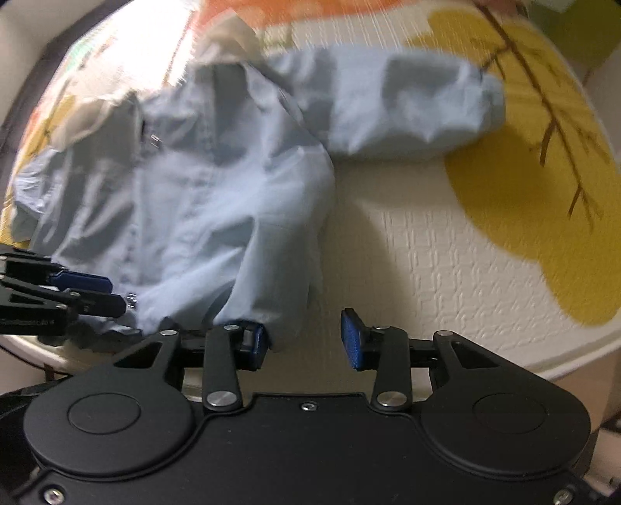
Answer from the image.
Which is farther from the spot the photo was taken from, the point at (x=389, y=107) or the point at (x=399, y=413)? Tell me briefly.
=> The point at (x=389, y=107) is more distant.
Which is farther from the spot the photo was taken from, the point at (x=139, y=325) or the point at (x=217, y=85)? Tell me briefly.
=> The point at (x=217, y=85) is more distant.
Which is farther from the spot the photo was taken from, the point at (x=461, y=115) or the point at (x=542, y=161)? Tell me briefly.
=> The point at (x=542, y=161) is more distant.
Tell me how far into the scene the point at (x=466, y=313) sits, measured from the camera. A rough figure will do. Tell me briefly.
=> I'd estimate 19 cm.
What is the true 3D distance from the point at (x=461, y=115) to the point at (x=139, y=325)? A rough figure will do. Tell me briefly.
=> Best guess: 29 cm.
